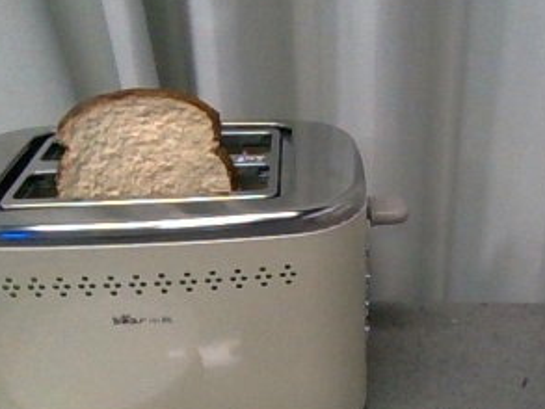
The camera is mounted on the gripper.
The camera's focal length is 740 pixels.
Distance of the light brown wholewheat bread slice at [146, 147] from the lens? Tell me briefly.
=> Close to 43.7 cm.
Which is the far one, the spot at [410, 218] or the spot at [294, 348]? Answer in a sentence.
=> The spot at [410, 218] sits farther back.
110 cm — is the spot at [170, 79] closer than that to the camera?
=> yes
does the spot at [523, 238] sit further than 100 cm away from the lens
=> no
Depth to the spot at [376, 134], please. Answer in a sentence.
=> The spot at [376, 134] sits about 58.1 cm away.
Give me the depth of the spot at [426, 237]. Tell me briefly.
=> Around 65.3 cm.
